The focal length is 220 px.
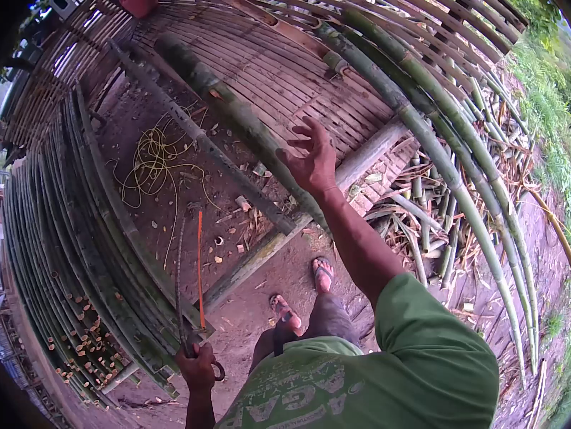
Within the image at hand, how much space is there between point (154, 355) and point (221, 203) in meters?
0.93

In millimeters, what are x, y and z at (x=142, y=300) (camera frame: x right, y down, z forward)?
(-550, 325, 666)

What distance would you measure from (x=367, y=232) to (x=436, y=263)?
1172mm

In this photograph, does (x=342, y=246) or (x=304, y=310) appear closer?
(x=342, y=246)

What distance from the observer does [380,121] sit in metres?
0.64

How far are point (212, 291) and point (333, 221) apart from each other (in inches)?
19.83

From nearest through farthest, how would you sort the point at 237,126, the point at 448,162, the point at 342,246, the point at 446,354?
the point at 446,354 < the point at 342,246 < the point at 237,126 < the point at 448,162

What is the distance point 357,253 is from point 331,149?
6.99 inches

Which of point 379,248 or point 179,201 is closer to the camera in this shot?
point 379,248

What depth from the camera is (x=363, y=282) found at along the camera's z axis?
0.34 m

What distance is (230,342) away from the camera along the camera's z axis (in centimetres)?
121.4

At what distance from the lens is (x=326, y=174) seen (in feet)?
1.20

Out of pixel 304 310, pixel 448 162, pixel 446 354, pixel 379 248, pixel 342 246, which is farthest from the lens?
pixel 304 310

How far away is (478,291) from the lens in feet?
3.60

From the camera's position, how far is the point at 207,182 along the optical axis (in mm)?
1303

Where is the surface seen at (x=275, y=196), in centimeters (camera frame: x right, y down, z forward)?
(-5.5, -10.4, 125.0)

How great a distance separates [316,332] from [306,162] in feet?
1.59

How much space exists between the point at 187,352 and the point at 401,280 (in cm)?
38.5

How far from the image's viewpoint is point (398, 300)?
0.830 feet

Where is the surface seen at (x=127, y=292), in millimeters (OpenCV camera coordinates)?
(-639, 308, 675)

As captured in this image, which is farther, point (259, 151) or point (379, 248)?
point (259, 151)

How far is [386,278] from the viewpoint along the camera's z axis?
1.017ft

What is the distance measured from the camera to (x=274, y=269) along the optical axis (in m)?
1.26
